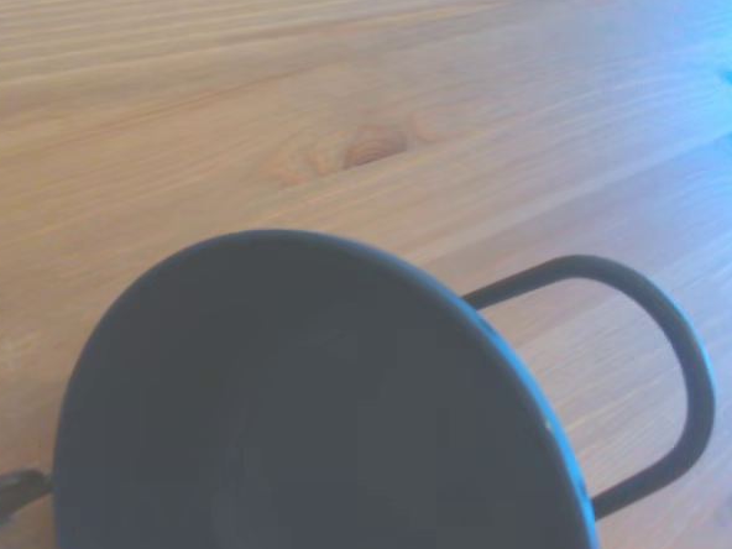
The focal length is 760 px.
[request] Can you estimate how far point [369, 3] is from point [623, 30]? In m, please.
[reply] 0.154 m
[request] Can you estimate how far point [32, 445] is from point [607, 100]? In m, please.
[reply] 0.299 m
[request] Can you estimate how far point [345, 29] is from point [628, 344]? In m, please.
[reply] 0.176 m
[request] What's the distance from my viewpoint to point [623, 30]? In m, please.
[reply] 0.405 m
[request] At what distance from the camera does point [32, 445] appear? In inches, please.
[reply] 8.2 in
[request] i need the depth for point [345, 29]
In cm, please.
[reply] 31.9 cm
